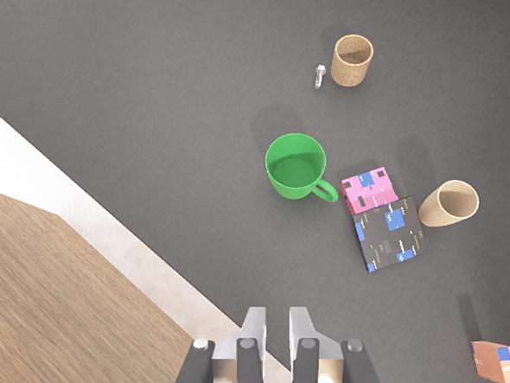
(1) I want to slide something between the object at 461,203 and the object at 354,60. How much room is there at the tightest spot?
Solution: 239 millimeters
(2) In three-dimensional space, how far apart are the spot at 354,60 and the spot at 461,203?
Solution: 321 millimeters
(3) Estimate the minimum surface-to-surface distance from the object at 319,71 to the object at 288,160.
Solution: 140 millimeters
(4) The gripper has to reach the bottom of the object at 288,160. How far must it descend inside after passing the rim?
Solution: 69 millimeters
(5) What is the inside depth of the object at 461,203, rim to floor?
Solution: 82 millimeters
